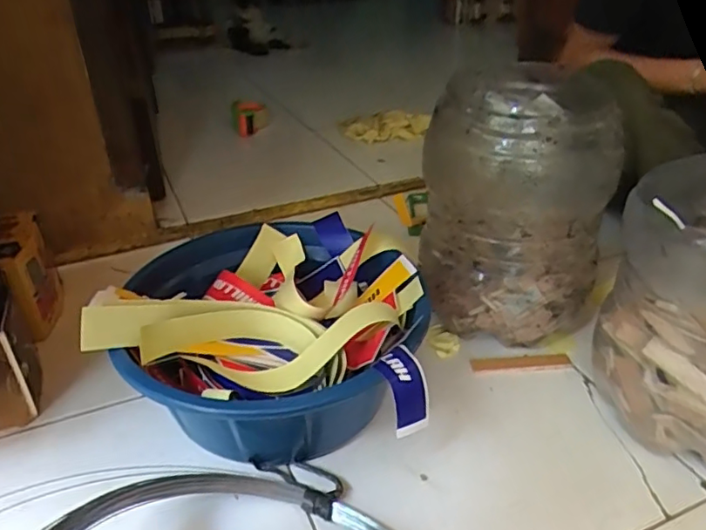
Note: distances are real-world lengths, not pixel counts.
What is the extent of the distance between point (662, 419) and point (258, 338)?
0.45m

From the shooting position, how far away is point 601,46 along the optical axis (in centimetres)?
100.7

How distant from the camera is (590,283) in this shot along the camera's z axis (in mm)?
759

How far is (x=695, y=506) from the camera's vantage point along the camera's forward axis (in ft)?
1.93

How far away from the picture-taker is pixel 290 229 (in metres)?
0.82

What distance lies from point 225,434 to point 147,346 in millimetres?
136

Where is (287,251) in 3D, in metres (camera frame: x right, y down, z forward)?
(-0.093, -0.019, 0.806)

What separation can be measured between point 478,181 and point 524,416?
290 millimetres

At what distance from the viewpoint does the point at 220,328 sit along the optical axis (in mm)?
661

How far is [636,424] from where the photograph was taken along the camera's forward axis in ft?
2.02

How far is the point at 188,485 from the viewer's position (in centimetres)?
55.0

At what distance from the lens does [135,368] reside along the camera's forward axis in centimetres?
57.7

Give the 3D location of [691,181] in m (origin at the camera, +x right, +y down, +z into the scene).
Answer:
(0.389, -0.096, 0.655)

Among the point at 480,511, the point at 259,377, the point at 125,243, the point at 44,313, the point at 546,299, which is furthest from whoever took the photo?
the point at 125,243

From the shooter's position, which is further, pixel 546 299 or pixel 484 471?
pixel 546 299

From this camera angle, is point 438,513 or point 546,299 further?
point 546,299

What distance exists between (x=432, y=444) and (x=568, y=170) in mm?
348

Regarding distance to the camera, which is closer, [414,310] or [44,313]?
[414,310]

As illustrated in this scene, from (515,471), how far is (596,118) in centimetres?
40.5

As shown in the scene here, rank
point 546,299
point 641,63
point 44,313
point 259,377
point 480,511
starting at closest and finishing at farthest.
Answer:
point 480,511 < point 259,377 < point 546,299 < point 44,313 < point 641,63

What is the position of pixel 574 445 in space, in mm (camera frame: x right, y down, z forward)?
(254, 207, 653)

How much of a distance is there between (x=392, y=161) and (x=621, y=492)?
90.7cm

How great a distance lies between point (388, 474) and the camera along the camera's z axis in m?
0.62
